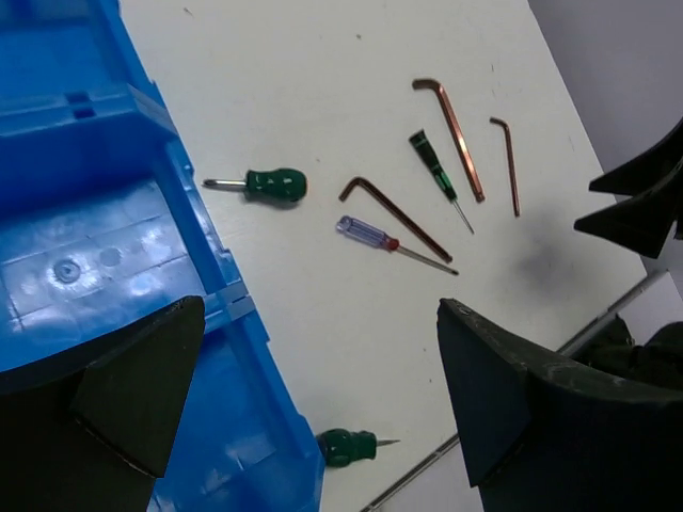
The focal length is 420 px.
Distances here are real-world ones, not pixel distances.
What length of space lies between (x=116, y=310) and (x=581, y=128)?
0.75 metres

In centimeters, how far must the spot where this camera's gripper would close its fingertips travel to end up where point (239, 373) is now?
25.3

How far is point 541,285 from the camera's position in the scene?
582mm

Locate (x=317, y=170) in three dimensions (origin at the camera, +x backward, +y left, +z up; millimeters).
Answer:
(-456, 17, 98)

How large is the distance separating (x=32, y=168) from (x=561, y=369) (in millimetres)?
332

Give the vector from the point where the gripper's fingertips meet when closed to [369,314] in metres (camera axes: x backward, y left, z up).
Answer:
(-0.302, -0.044, -0.041)

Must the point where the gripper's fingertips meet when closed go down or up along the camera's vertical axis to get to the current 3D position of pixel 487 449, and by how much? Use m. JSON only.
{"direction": "down", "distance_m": 0.029}

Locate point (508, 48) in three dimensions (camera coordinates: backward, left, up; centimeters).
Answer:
(-65.5, -27.6, 33.4)

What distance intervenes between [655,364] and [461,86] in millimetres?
429

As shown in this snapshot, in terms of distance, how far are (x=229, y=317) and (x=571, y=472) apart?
0.24 metres

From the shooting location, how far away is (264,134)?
0.43m

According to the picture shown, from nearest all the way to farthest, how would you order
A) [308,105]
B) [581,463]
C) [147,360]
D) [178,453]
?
[581,463] < [147,360] < [178,453] < [308,105]

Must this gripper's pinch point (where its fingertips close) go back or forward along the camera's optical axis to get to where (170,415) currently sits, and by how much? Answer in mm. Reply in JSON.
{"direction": "back", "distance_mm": 28}

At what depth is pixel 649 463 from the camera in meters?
0.05

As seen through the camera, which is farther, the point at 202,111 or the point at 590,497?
the point at 202,111

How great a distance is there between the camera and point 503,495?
0.09 m

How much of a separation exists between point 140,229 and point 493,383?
1.119 ft

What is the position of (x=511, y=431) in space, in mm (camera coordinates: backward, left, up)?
(-86, -37, -36)

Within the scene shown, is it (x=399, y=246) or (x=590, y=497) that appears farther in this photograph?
(x=399, y=246)

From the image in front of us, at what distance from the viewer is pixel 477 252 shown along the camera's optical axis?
0.54m

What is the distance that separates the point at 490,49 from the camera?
2.077 feet

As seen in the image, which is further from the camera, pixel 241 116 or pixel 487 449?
pixel 241 116

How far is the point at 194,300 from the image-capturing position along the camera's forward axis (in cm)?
14.4

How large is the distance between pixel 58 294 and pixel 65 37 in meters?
0.23

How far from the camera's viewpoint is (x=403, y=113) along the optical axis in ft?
1.74

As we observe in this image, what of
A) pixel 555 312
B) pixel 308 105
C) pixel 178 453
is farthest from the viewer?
pixel 555 312

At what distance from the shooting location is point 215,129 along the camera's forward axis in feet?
1.35
